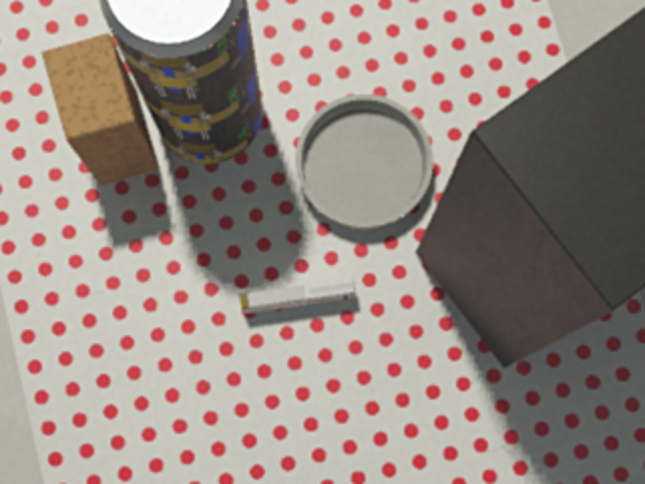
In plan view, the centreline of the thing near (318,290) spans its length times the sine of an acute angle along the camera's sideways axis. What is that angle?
80 degrees.
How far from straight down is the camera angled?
13 degrees.
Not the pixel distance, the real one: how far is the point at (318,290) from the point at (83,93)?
14 centimetres.
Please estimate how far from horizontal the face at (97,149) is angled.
90 degrees.
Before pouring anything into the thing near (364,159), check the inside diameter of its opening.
6 centimetres.
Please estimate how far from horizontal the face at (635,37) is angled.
0 degrees.
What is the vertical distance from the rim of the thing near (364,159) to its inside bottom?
1 centimetre.
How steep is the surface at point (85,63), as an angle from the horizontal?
0 degrees.
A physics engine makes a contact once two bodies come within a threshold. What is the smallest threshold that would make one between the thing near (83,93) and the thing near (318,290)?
8 centimetres.
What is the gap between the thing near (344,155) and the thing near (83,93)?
7 centimetres.
